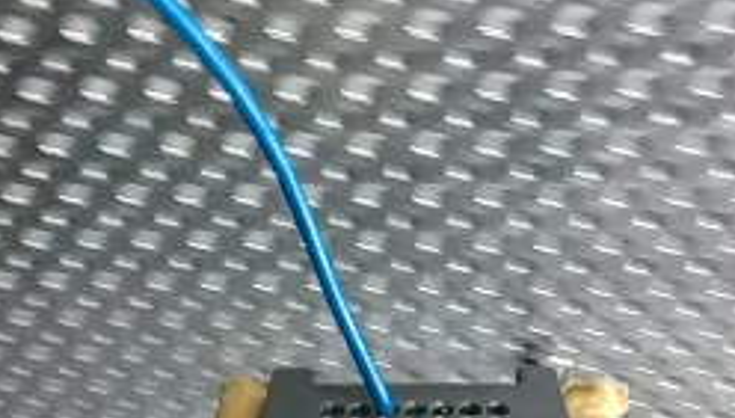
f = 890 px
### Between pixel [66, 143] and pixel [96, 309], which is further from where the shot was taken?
pixel [96, 309]

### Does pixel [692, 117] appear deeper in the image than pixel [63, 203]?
No

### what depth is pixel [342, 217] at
The camera is 0.298 m from pixel [342, 217].

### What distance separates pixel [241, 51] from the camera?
About 0.264 m.

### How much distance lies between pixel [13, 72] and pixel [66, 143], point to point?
Somewhere around 0.027 m.

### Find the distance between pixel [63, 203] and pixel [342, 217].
Best guess: 0.094 m.

